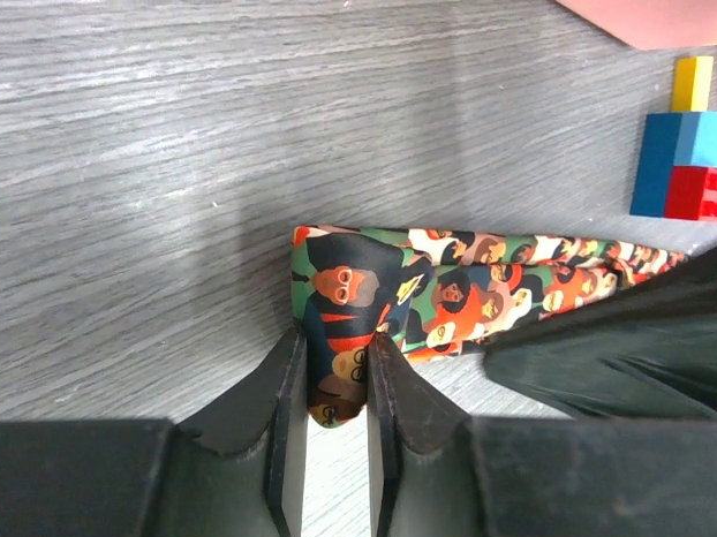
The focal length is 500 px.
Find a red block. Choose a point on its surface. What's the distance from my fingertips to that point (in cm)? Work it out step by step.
Where the fingertips would meet: pixel (332, 338), depth ≈ 14.9 cm
Red block: pixel (703, 187), depth ≈ 29.0 cm
Ahead = object depth - fingertip depth = 29.0 - 14.9 = 14.1 cm
Right of the fingertips ≈ 21.5 cm
Down from the fingertips ≈ -7.1 cm
Total distance = √(ahead² + right² + down²) = √(14.1² + 21.5² + (-7.1)²) = 26.7 cm
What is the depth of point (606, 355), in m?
0.15
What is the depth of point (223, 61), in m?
0.14
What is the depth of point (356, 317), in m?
0.13
